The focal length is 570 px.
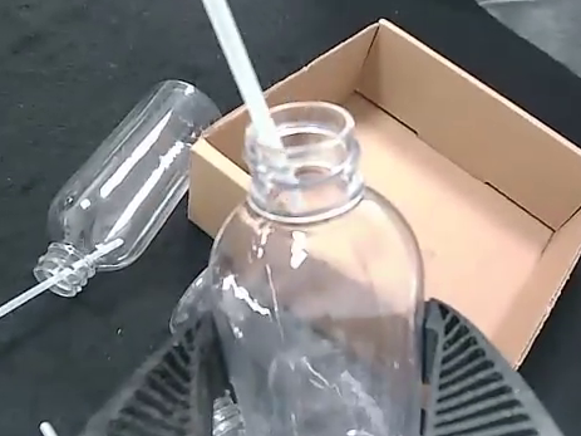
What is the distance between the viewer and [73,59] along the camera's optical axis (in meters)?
0.327

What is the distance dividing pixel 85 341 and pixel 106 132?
0.378 ft

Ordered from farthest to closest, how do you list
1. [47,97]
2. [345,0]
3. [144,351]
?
[345,0] → [47,97] → [144,351]

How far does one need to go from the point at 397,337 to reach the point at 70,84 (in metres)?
0.263

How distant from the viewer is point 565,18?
415 millimetres

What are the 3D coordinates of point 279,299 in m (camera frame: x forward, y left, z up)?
(0.111, 0.002, -0.016)

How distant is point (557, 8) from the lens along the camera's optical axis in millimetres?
415

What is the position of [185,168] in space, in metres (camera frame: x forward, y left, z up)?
(0.270, 0.049, 0.023)

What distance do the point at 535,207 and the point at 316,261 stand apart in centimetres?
26.5

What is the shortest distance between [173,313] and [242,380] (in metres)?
0.123

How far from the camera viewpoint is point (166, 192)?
0.860 feet

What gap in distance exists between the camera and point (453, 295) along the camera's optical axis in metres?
0.286

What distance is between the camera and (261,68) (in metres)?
0.357

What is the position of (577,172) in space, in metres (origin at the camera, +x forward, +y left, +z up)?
(0.308, -0.158, 0.025)

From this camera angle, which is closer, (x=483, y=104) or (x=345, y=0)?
(x=483, y=104)

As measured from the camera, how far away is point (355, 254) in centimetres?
10.7

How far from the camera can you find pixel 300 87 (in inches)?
11.71

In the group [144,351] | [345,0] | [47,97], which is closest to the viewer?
[144,351]

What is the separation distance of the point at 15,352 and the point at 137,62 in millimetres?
179

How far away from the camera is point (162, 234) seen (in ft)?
0.890

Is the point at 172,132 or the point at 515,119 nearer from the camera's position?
the point at 172,132

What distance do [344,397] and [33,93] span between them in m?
0.259
